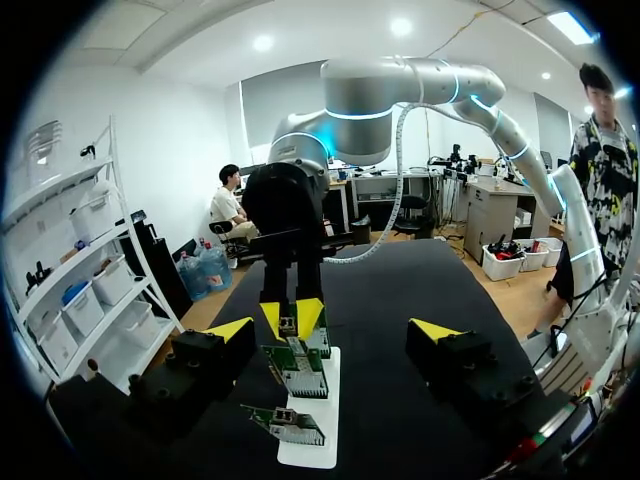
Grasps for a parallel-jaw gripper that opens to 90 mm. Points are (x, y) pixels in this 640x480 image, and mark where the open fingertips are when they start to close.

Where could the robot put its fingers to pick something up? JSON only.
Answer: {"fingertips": [[272, 342], [300, 334]]}

